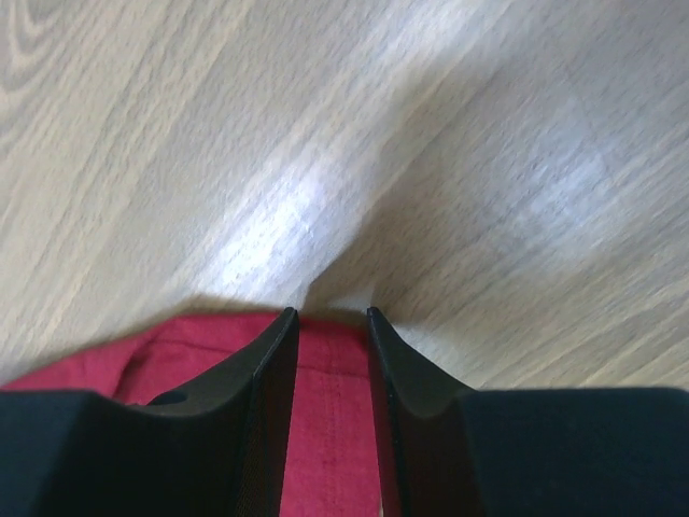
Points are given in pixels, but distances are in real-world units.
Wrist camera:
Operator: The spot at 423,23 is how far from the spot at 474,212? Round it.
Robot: 6 cm.
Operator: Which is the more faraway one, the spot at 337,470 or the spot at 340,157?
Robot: The spot at 337,470.
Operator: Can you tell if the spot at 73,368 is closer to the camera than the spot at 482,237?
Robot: No.
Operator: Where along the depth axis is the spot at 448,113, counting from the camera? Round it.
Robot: 12 cm.
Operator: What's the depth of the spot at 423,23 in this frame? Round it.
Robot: 12 cm.
